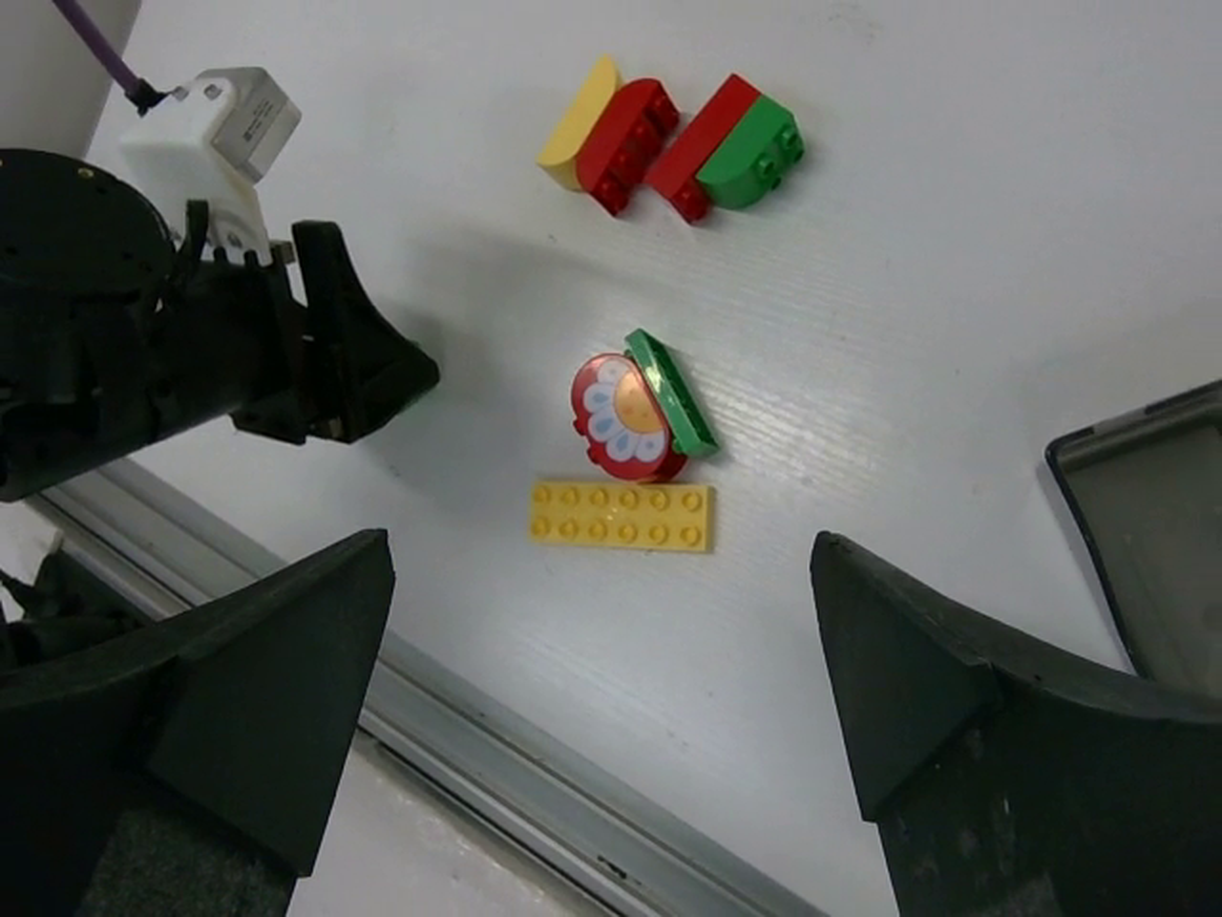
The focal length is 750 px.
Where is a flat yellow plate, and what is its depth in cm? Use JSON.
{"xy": [625, 516], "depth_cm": 36.8}
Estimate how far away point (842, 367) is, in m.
0.344
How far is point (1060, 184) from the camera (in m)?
0.318
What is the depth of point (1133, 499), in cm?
29.5
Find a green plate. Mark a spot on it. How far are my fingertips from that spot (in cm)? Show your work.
Where the fingertips would meet: at (598, 549), depth ≈ 14.9 cm
Green plate: at (673, 392), depth ≈ 34.3 cm
Forward = object depth - fingertip depth = 34.3 - 14.9 = 19.4 cm
Right of the fingertips ≈ 2.6 cm
Down from the fingertips ≈ -4.7 cm
Straight-line distance = sqrt(forward^2 + right^2 + down^2) = sqrt(19.4^2 + 2.6^2 + (-4.7)^2) = 20.1 cm
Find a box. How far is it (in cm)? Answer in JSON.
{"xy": [1148, 516], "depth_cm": 29.3}
